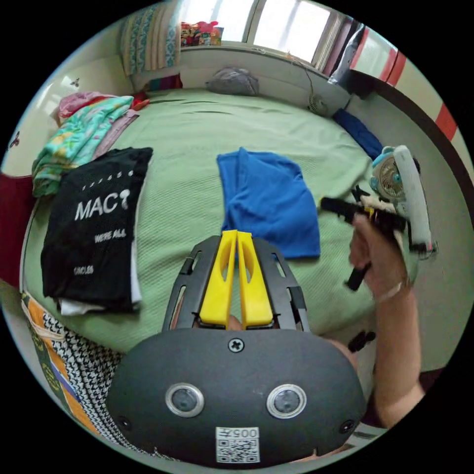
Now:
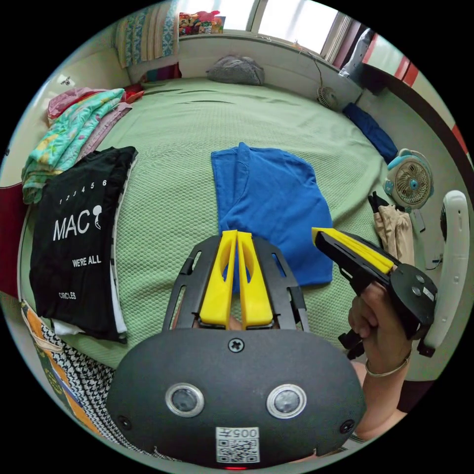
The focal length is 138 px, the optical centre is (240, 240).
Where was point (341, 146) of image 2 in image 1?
[328, 149]
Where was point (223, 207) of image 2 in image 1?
[229, 195]
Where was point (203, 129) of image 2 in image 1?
[208, 136]
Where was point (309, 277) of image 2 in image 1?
[299, 251]
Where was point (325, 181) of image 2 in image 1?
[311, 178]
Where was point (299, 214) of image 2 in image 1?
[289, 202]
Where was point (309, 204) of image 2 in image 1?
[296, 194]
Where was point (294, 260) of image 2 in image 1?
[285, 238]
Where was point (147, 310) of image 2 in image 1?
[162, 279]
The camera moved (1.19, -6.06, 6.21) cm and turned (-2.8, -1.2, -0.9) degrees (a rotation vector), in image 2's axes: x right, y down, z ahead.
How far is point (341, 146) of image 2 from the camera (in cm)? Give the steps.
In image 1: (328, 149)
Lens distortion: too large to triangulate
Depth ≈ 46.4 cm
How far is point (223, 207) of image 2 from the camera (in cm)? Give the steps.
In image 1: (229, 195)
Lens distortion: small
Without the rotation = (229, 195) rotated by (2.8, 1.2, 0.9) degrees = (233, 187)
Parallax in y = 187 − 207 = -20 px
Pixels from centre = 187 − 240 = -53 px
Depth = (focal length × move down − pixels from centre × move ahead) ÷ parallax = (138 × (-6.06) − (-53) × 6.21) ÷ (-20) = (-836.28 − (-329.13)) ÷ (-20) = -507.15 ÷ (-20) = 25.4 cm
